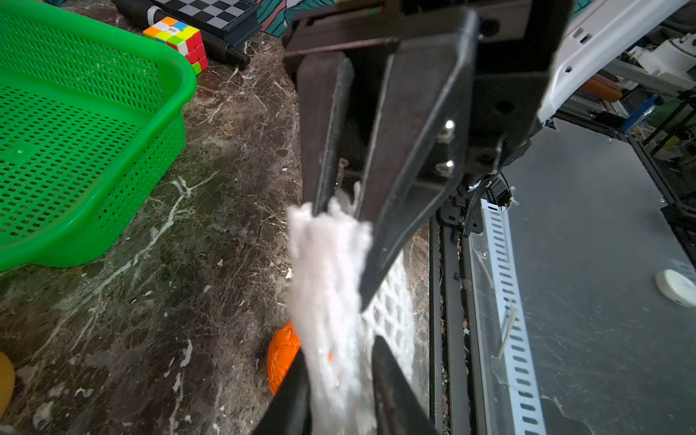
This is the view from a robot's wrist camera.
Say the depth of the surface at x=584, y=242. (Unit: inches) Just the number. 16.0
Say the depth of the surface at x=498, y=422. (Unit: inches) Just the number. 10.0
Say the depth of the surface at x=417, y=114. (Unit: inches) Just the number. 2.7
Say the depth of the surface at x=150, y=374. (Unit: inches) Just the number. 8.6
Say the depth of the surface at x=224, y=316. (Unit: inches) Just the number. 10.0
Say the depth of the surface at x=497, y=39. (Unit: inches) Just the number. 3.1
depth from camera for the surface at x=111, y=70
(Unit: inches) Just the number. 12.2
